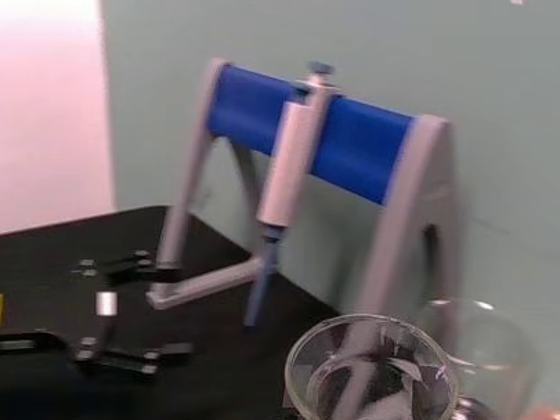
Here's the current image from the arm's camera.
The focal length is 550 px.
Q: Range to pixel (127, 61)? (in cm)
A: 98.0
Q: Range to pixel (94, 388)? (in cm)
A: 50.4
Q: Range to pixel (555, 50)? (in cm)
A: 38.0
